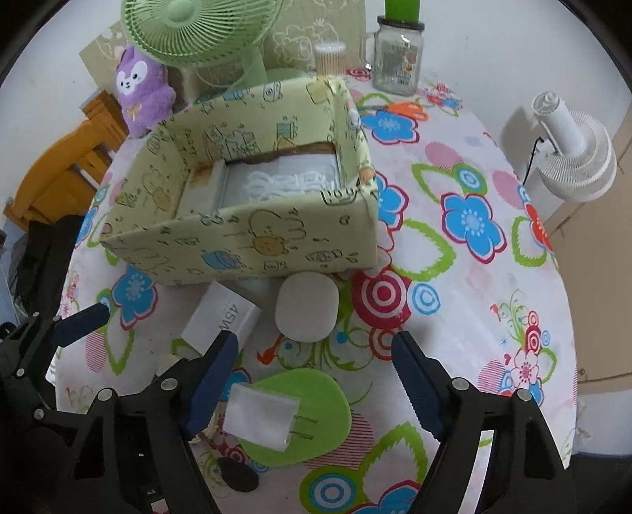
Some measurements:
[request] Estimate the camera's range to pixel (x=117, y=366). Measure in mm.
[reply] Somewhere near 186mm.
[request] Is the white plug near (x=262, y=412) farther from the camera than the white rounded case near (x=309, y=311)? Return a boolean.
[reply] False
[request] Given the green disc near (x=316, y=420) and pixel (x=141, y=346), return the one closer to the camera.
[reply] The closer one is the green disc near (x=316, y=420).
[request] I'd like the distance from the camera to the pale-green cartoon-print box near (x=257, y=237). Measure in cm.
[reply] It's roughly 13.1cm from the lens.
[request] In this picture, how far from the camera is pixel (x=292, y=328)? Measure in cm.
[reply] It's 17.4cm away.
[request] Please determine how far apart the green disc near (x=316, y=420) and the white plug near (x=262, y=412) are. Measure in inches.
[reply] About 1.7in apart.
